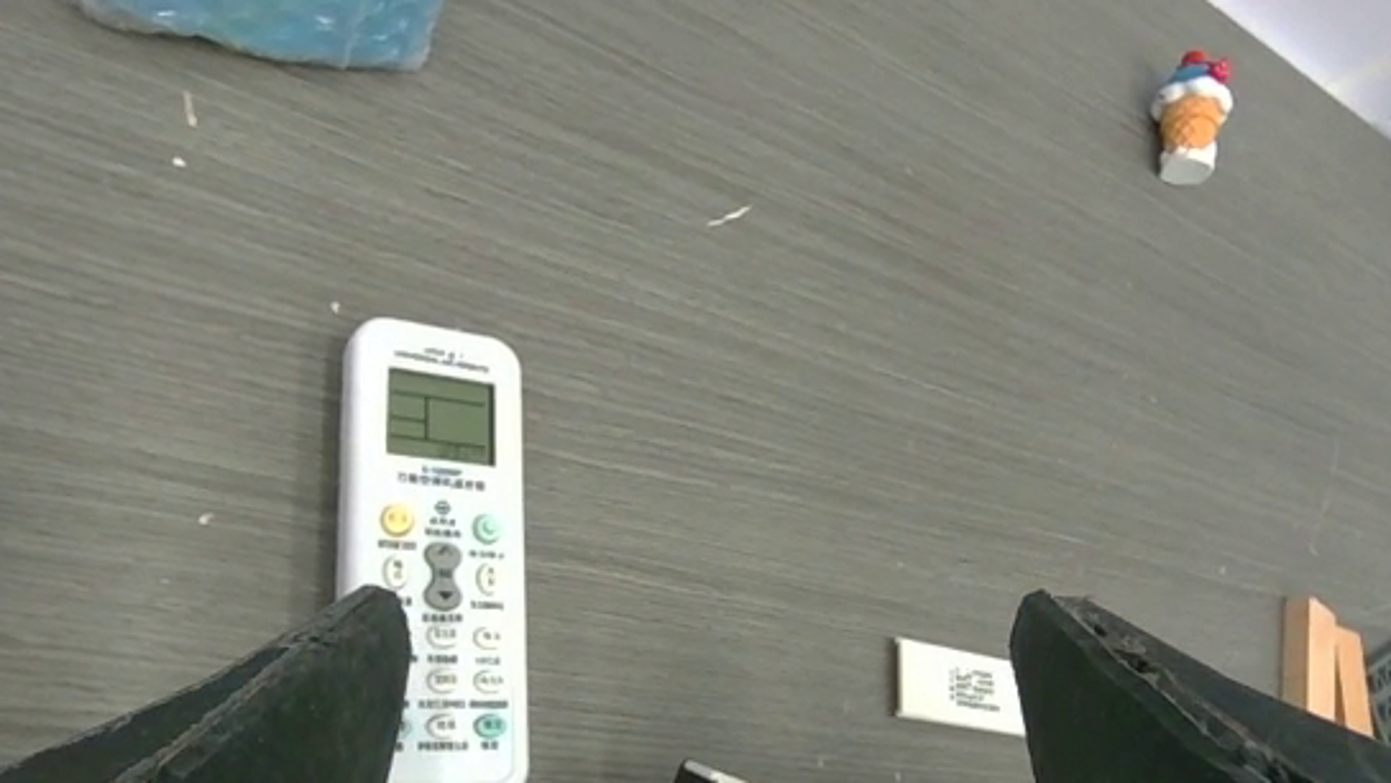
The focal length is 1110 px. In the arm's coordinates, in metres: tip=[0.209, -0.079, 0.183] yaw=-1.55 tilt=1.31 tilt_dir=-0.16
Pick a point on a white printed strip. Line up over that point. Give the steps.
White printed strip: at (952, 684)
Going straight down, the gripper lands at: (346, 766)
Gap right in the image ≈ 0.213 m
Gap up in the image ≈ 0.047 m
Image right, in the arm's axes = (cos(yaw), sin(yaw)) = (cos(-1.55), sin(-1.55)) = (0.021, -1.000)
Image up, in the arm's axes = (-sin(yaw), cos(yaw)) = (1.000, 0.021)
Move = gap right × image right + gap up × image up = 0.213 × (0.021, -1.000) + 0.047 × (1.000, 0.021) = (0.051, -0.212) m
New position = tip + move = (0.209, -0.079) + (0.051, -0.212) = (0.260, -0.291) m
Length of the move = √(0.051² + (-0.212)²) = 0.218 m
Already lined up (within 0.02 m)? 0.218 ≥ 0.02, so no
